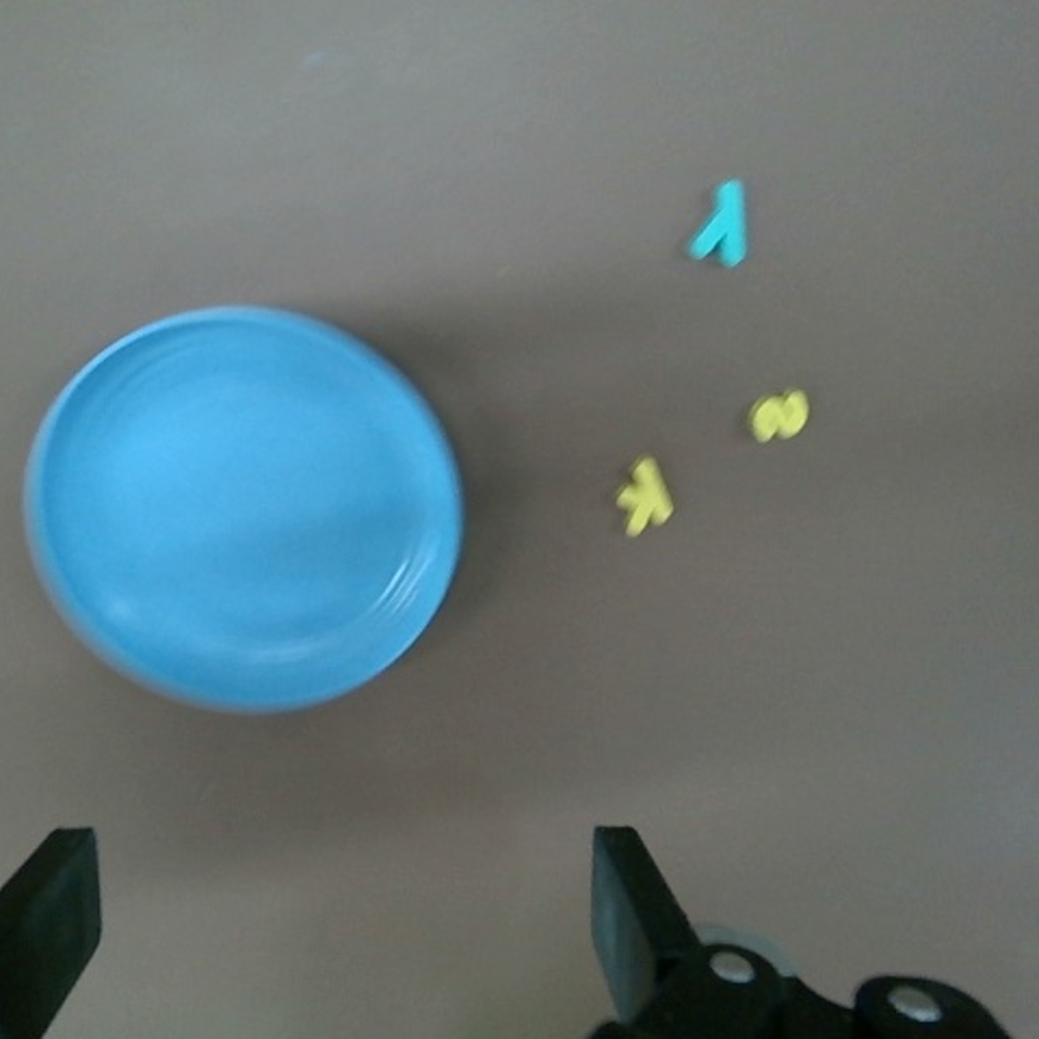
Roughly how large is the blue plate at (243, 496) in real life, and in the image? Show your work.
Physical size: about 19.5 cm
Edges: (93, 359), (393, 659)
Size in the image = sqrt((393 - 93)^2 + (659 - 359)^2) = 424 px
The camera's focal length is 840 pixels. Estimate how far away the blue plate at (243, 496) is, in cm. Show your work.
Depth = focal length * physical size / size in the image = 840 * 19.5 / 424 = 38.6 cm
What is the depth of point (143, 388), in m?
0.379
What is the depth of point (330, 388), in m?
0.381
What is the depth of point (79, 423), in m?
0.377
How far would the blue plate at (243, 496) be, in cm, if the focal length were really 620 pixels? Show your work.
Depth = focal length * physical size / size in the image = 620 * 19.5 / 424 = 28.5 cm
